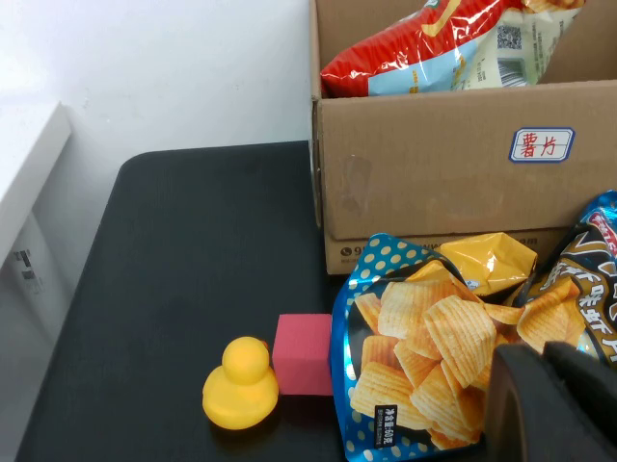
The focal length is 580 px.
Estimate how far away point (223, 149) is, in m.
0.679
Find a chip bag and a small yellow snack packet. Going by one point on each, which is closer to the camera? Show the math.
Chip bag: pixel (457, 43), depth ≈ 46.5 cm
Small yellow snack packet: pixel (494, 262), depth ≈ 41.4 cm
Compare the depths: 41.4 < 46.5
Closer to the camera: small yellow snack packet
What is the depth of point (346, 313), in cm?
35.2
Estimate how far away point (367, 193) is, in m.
0.437
